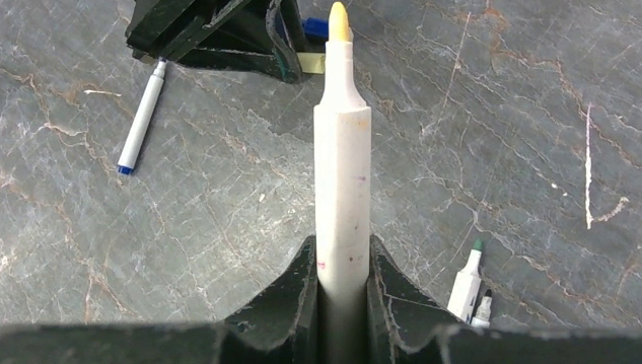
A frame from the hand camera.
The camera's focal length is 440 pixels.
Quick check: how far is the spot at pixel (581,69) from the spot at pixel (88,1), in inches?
~14.1 inches

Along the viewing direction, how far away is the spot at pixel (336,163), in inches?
~3.6 inches

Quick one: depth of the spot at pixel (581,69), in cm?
~23.8 centimeters

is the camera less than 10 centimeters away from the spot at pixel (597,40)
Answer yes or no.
no

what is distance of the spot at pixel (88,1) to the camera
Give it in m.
~0.359 meters

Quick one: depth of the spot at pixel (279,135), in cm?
~28.4 centimeters

